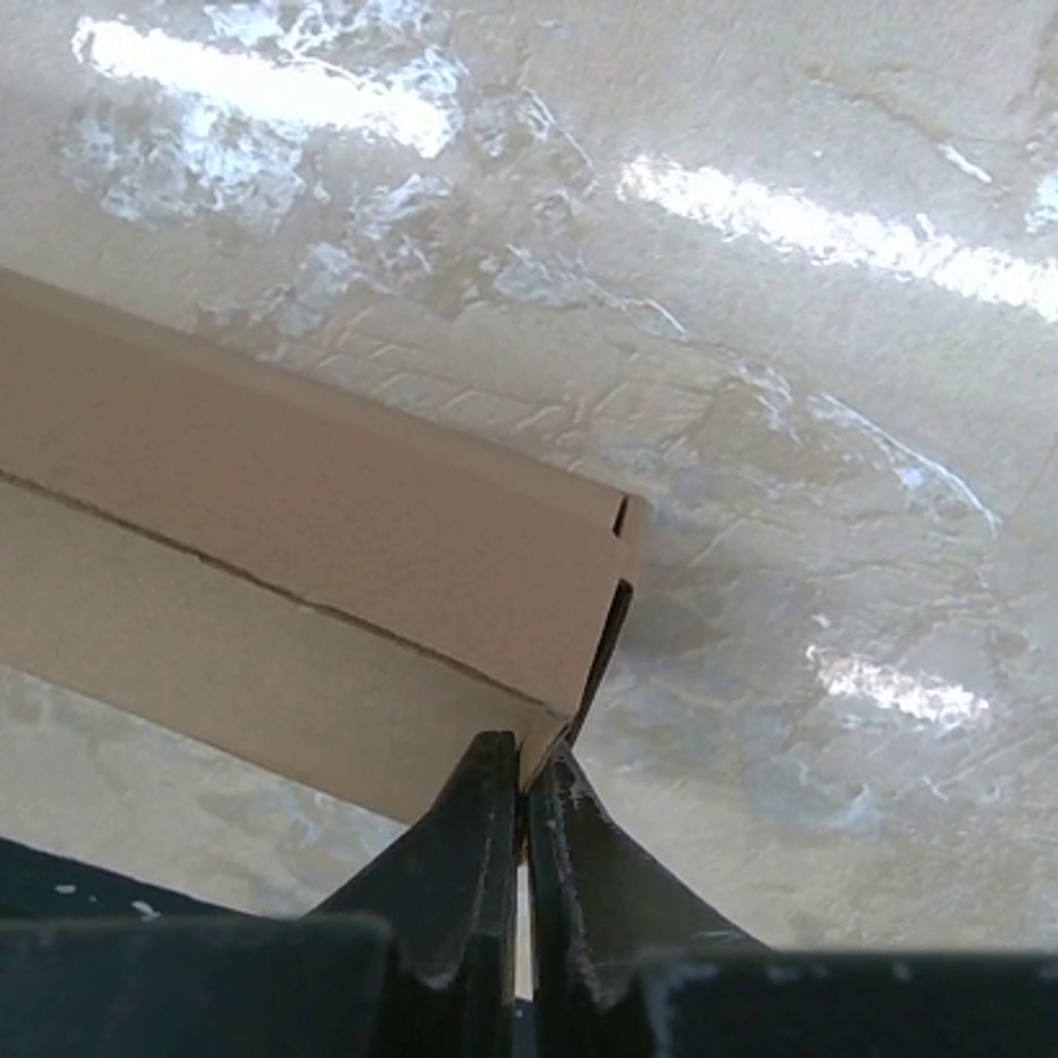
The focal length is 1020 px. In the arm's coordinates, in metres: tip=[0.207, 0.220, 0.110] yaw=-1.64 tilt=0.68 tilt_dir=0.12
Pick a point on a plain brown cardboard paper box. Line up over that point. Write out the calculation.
Plain brown cardboard paper box: pixel (325, 585)
Going straight down, the gripper lands at: (588, 621)
Gap right in the image ≈ -0.027 m
Gap up in the image ≈ 0.025 m
Image right, in the arm's axes = (cos(yaw), sin(yaw)) = (cos(-1.64), sin(-1.64)) = (-0.069, -0.998)
Image up, in the arm's axes = (-sin(yaw), cos(yaw)) = (0.998, -0.069)
Move = gap right × image right + gap up × image up = -0.027 × (-0.069, -0.998) + 0.025 × (0.998, -0.069) = (0.027, 0.025) m
Target = tip + move = (0.207, 0.220) + (0.027, 0.025) = (0.234, 0.245) m
Length of the move = √(0.027² + 0.025²) = 0.037 m
Lined up before the move (within 0.02 m)? 0.037 ≥ 0.02, so no
